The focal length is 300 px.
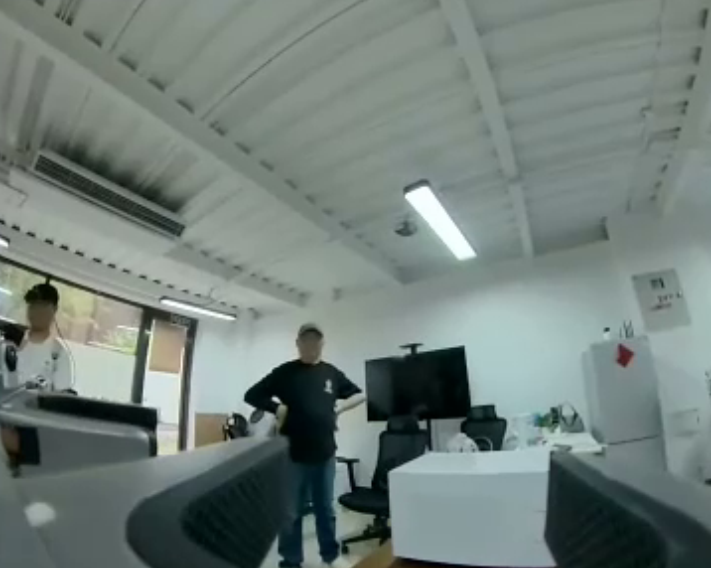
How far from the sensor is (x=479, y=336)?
3220 millimetres

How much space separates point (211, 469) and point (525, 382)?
342.2 centimetres

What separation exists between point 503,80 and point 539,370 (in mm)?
2781

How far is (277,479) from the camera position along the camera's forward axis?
0.078 m

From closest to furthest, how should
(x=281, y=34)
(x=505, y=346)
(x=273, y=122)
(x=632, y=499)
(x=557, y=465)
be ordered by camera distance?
1. (x=632, y=499)
2. (x=557, y=465)
3. (x=281, y=34)
4. (x=273, y=122)
5. (x=505, y=346)

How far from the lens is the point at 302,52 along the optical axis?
1597 mm

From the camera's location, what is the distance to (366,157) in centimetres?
233.0

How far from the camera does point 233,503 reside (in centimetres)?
6.1

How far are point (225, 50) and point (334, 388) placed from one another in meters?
2.382

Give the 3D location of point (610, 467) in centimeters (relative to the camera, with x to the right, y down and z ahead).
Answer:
(6.2, 4.8, 5.1)

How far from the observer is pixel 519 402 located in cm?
273.3

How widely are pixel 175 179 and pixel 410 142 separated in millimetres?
2083

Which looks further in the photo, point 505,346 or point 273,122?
point 505,346

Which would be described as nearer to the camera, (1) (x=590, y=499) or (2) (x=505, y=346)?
(1) (x=590, y=499)

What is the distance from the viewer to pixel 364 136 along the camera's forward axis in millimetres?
2141

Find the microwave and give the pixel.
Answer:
(475, 511)

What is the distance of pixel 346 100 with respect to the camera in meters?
1.890

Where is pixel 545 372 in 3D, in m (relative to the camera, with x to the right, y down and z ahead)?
(1.986, 0.961, 2.675)
